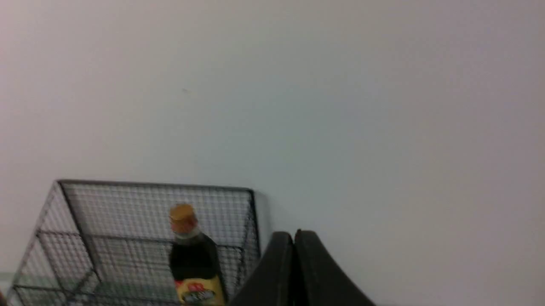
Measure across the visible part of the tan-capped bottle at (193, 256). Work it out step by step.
True size: about 6.6 cm
Endpoints: (169, 262), (217, 251)
Apparent size = sqrt((217 - 169)^2 + (262 - 251)^2) = 49 px
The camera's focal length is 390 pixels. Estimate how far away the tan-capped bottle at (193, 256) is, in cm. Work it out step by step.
Distance = focal length * true size / apparent size = 390 * 6.6 / 49 = 52.5 cm
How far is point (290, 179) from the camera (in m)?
0.61
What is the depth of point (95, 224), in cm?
72.8
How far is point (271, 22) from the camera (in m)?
0.49
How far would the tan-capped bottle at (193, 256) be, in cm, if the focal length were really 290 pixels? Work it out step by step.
Distance = focal length * true size / apparent size = 290 * 6.6 / 49 = 39.1 cm
